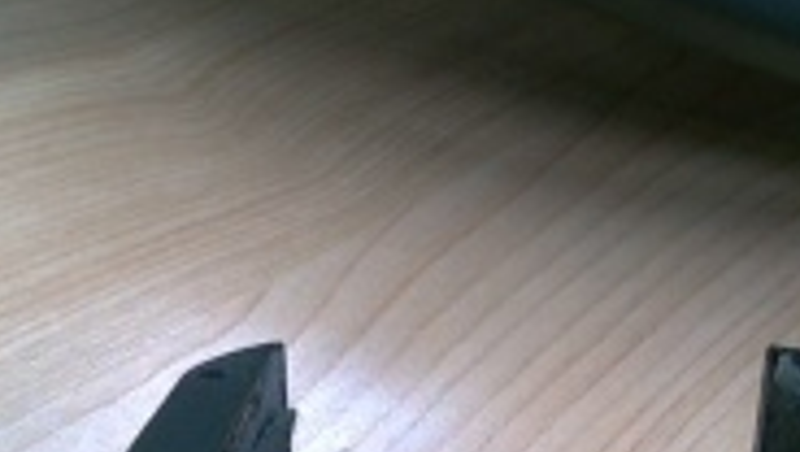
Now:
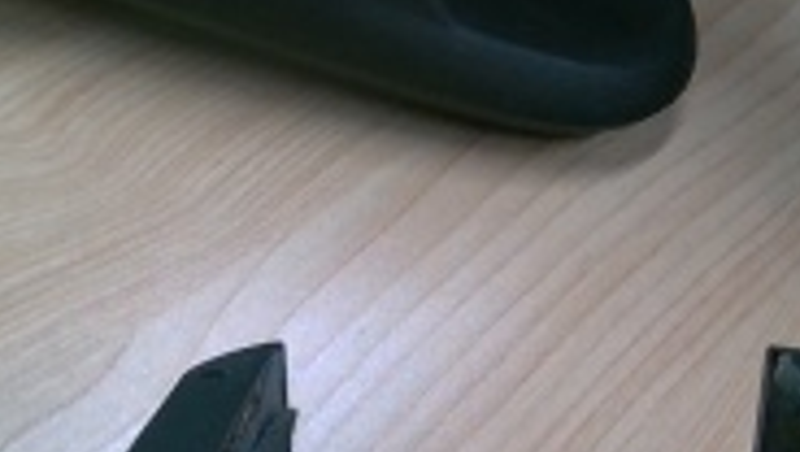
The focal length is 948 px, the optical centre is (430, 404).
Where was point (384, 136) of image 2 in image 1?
[501, 125]
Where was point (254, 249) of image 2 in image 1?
[380, 218]
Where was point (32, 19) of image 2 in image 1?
out of view
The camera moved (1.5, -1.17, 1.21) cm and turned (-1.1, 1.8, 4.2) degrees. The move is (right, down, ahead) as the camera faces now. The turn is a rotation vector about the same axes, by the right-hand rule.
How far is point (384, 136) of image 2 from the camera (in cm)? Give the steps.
In image 1: (501, 125)
Lens distortion: small
Corrected for the turn = (501, 125) rotated by (1.1, -1.8, -4.2) degrees = (450, 102)
Parallax in x = 450 - 384 = 66 px
Pixels from centre = 450 - 430 = 20 px
Depth = (focal length * move right - pixels from centre * move ahead) / parallax = (948 * 1.5 - 20 * 1.21) / 66 = (1422 - 24.2) / 66 = 1397.8 / 66 = 21.2 cm
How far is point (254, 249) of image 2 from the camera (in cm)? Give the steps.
In image 1: (380, 218)
Lens distortion: small
Corrected for the turn = (380, 218) rotated by (1.1, -1.8, -4.2) degrees = (336, 204)
Parallax in x = 336 - 254 = 82 px
Pixels from centre = 336 - 430 = -94 px
Depth = (focal length * move right - pixels from centre * move ahead) / parallax = (948 * 1.5 - (-94) * 1.21) / 82 = (1422 - (-113.74)) / 82 = 1535.74 / 82 = 18.7 cm
